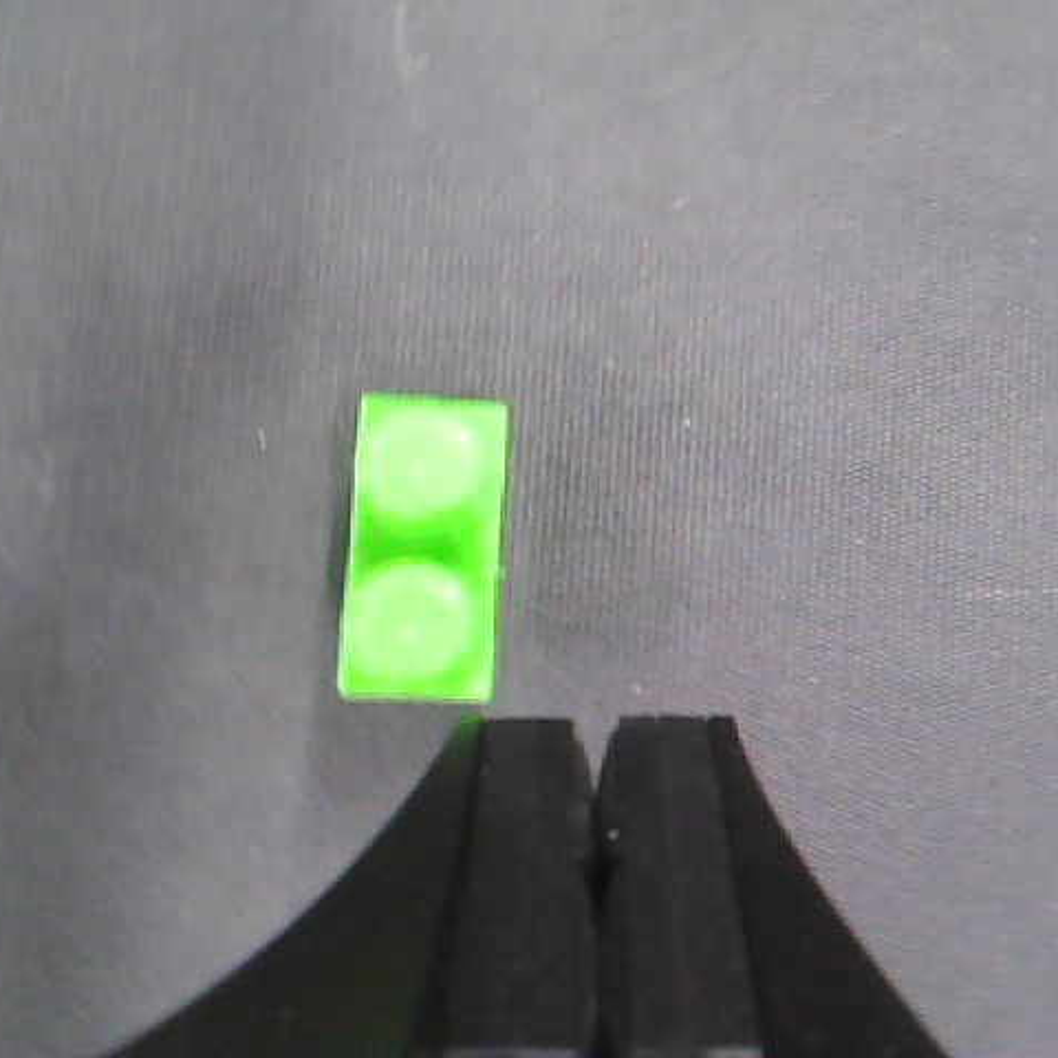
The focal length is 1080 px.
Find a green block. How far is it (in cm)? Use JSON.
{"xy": [433, 452], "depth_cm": 22.3}
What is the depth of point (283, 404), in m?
0.260
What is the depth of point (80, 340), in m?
0.260
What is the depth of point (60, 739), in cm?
25.3
